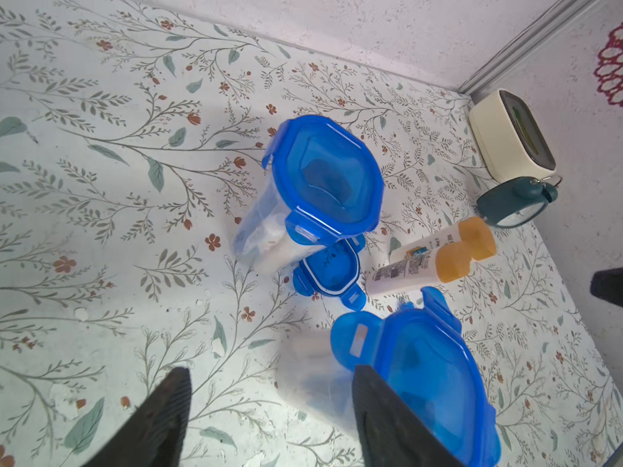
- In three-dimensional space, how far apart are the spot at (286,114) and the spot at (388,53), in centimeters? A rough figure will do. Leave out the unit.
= 35
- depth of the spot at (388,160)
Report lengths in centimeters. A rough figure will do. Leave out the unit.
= 46
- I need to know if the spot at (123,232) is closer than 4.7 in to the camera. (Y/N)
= N
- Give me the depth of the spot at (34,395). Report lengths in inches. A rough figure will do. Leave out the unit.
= 6
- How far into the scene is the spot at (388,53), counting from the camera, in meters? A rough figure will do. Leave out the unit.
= 0.58
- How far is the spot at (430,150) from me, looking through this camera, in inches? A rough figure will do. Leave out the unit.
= 21
